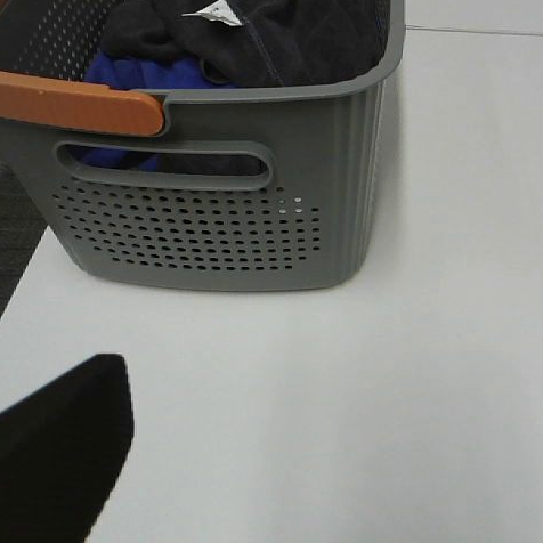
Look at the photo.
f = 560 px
The lateral correction needed for the grey basket @ (221, 229) is to the left.
The approach-axis offset between the TCP and the grey basket @ (221, 229) is 242 mm.
